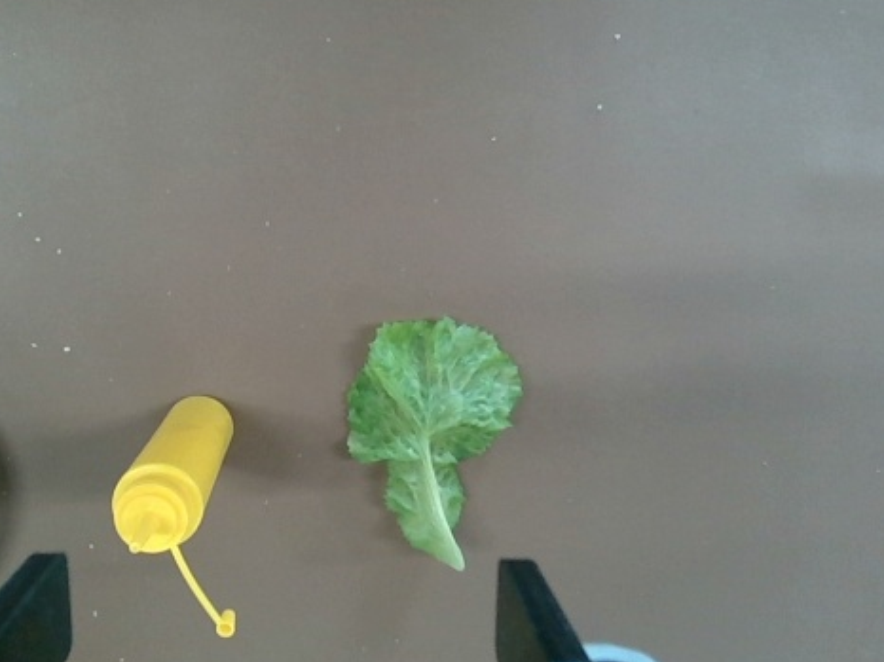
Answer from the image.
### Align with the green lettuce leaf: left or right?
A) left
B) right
B

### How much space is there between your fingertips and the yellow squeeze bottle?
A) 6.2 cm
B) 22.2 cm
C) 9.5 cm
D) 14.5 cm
B

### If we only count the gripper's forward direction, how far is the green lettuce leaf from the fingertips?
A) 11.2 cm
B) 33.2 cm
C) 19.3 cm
B

